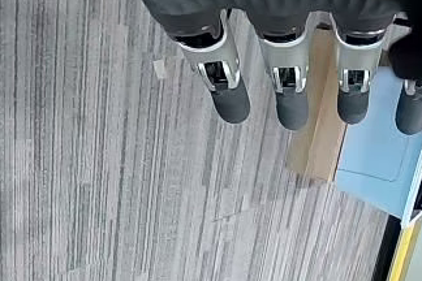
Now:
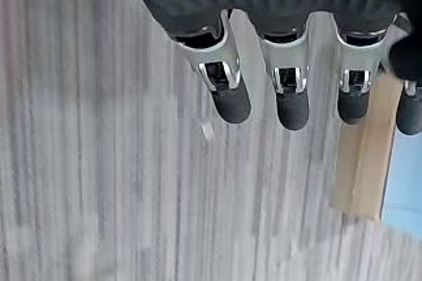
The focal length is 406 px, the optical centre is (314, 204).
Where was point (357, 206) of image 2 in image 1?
[312, 168]
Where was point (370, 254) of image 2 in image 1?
[322, 218]
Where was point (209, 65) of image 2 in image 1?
on the gripper
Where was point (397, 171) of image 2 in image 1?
[354, 135]
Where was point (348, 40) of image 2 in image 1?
on the gripper
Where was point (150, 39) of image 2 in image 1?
out of view
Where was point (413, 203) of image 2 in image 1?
[366, 168]
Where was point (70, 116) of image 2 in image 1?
[7, 30]
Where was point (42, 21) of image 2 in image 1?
out of view
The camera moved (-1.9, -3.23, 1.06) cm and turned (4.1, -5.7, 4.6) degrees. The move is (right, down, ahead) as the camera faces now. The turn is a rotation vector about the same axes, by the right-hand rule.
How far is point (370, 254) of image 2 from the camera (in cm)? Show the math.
Same point in image 1: (322, 218)
Lens distortion: small
Corrected for the turn = (322, 218) rotated by (-4.1, 5.7, -4.6) degrees = (365, 245)
Disparity in y = 245 - 254 = -9 px, too small to triangulate
Estimated depth ~ 157.8 cm
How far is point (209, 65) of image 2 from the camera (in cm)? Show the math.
Same point in image 1: it moves with the camera, so can't triangulate
Estimated depth ~ 14.6 cm
